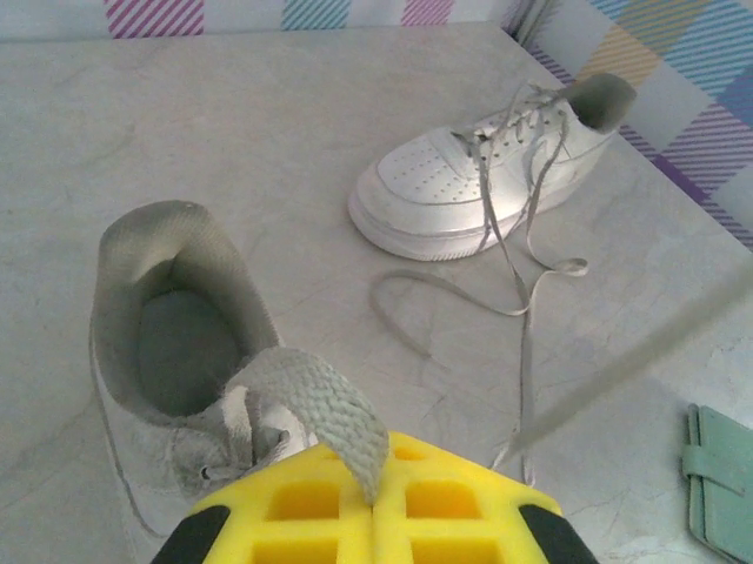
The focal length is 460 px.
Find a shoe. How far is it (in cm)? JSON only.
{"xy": [417, 202], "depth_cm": 34.4}
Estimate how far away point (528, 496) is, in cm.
6.7
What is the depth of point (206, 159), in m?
0.368
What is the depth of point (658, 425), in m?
0.350
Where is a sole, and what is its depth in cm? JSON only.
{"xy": [453, 246], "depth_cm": 37.0}
